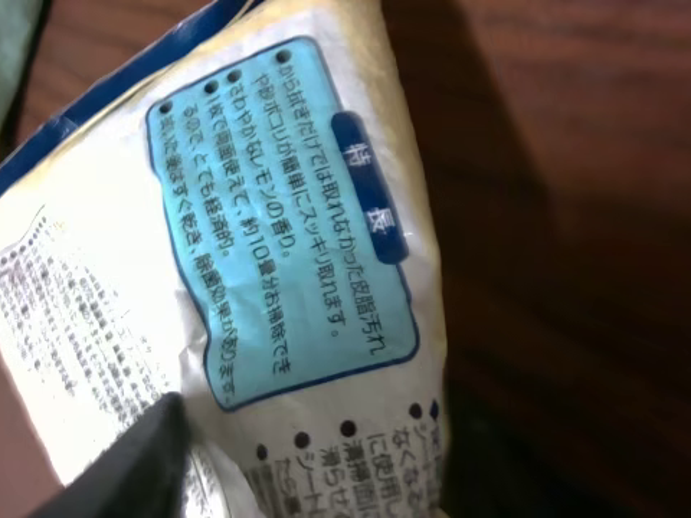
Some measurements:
Depth ordering question: pixel 77,49 in front of pixel 310,271 relative to the camera? True or false? Answer: false
Tell me the distance from the viewpoint to pixel 534,89. Answer in m. Answer: 0.099
please estimate depth for pixel 577,235
Answer in m. Answer: 0.096
dist pixel 236,161 to pixel 310,271 in m? Answer: 0.022
From the camera, how far is pixel 187,209 in m? Answer: 0.078
Tell me how far it is between pixel 179,382 and pixel 577,235. Answer in m. Answer: 0.081
Say the depth of pixel 236,161. Answer in m. Answer: 0.076
